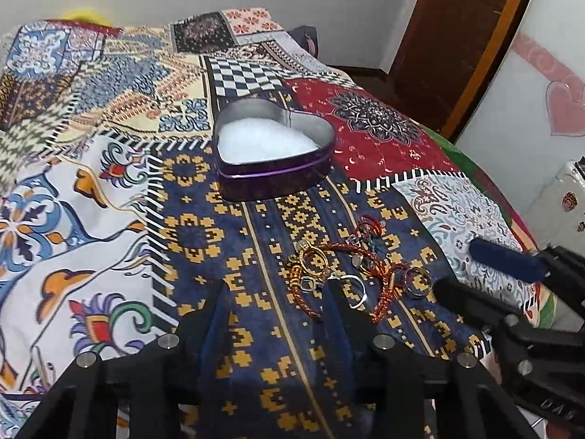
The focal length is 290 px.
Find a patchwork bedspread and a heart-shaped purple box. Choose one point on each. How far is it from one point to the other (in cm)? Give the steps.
Patchwork bedspread: pixel (90, 223), depth ≈ 15.8 cm
Heart-shaped purple box: pixel (246, 182), depth ≈ 19.4 cm
Offset in the image plane ≈ 10.6 cm
Depth offset = 19.4 - 15.8 = 3.6 cm
Total distance = √(offset in the image plane² + depth offset²) = √(10.6² + 3.6²) = 11.2 cm
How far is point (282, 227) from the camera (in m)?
0.195
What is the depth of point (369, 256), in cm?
18.2
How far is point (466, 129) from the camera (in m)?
0.995
